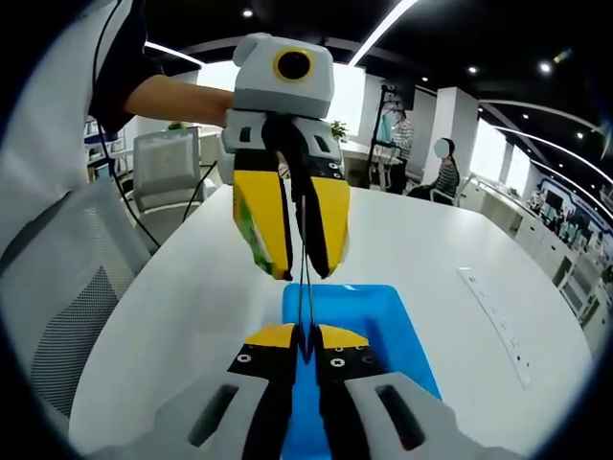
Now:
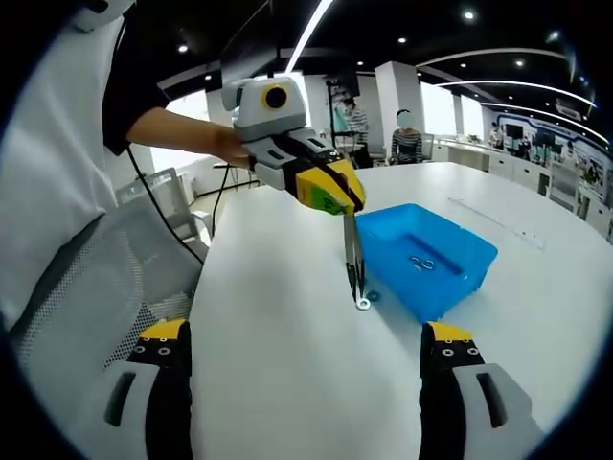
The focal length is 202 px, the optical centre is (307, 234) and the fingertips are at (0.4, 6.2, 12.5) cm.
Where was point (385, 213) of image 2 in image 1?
[348, 292]
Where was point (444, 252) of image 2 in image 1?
[392, 357]
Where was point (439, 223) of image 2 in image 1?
[404, 327]
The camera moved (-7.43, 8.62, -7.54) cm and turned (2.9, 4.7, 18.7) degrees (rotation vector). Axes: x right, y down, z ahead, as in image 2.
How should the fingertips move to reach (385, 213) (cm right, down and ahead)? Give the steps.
Same point in image 1: (348, 292)
Lens distortion: small
With the camera's turn undone = (348, 292) rotated by (-2.9, -4.7, -18.7) degrees = (350, 288)
Disparity in y = 288 - 213 = 75 px
Pixels from centre = 288 - 234 = 54 px
Depth = (focal length · move down - pixels from centre · move ahead) / disparity = (202 · 8.62 - 54 · (-7.54)) / 75 = (1741.24 - (-407.16)) / 75 = 2148.4 / 75 = 28.6 cm
Right of the camera ≈ 11.6 cm
Down from the camera ≈ -3.1 cm
From the fingertips = (right, down, depth) - fingertips = (11.6, -3.1, 28.6) - (0.4, 6.2, 12.5) = (11.2, -9.3, 16.1) cm
Is that point where the fingertips would close? no
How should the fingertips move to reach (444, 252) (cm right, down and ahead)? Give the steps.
Same point in image 1: (392, 357)
Lens distortion: too large to triangulate
Depth ≈ 23.5 cm
Right of the camera ≈ 19.1 cm
Down from the camera ≈ 2.6 cm
From the fingertips = (right, down, depth) - fingertips = (19.1, 2.6, 23.5) - (0.4, 6.2, 12.5) = (18.7, -3.6, 11.0) cm
Is that point where the fingertips would close? no
